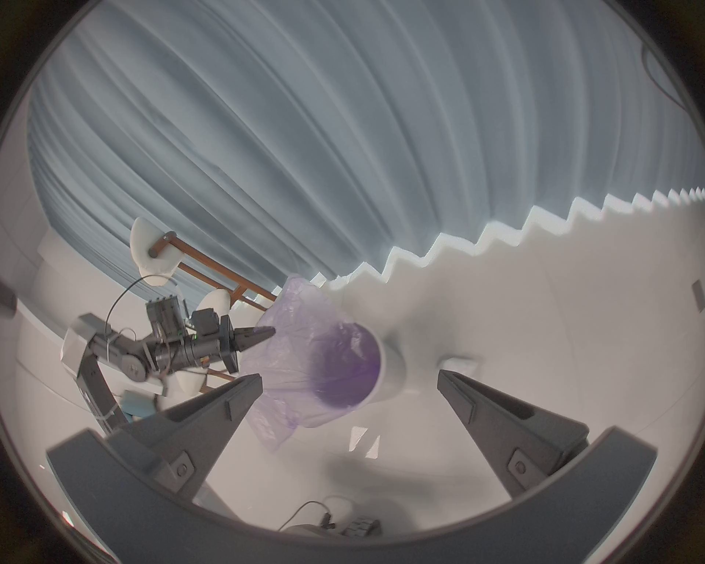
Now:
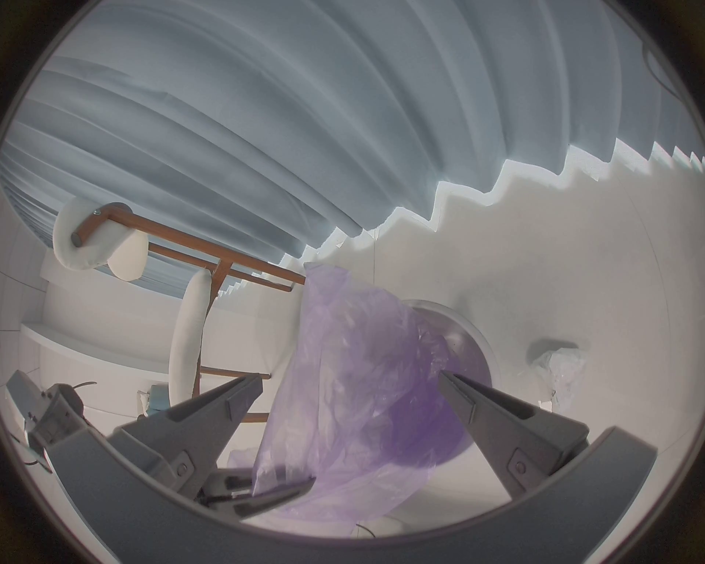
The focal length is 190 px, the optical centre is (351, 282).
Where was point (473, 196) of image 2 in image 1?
[413, 259]
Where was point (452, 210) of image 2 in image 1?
[398, 269]
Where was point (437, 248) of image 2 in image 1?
[384, 293]
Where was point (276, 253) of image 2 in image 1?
[270, 284]
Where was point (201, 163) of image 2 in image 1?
[232, 216]
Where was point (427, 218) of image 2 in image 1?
[380, 272]
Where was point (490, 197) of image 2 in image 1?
[425, 260]
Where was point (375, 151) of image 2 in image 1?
[343, 233]
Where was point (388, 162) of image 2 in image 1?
[351, 239]
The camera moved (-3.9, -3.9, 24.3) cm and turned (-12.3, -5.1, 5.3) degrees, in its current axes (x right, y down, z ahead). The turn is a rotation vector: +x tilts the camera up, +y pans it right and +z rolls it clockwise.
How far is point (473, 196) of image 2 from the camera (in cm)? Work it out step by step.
Same point in image 1: (413, 259)
Lens distortion: too large to triangulate
Depth ≈ 43.8 cm
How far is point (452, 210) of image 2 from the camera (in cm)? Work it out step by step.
Same point in image 1: (398, 269)
Lens distortion: too large to triangulate
Depth ≈ 47.2 cm
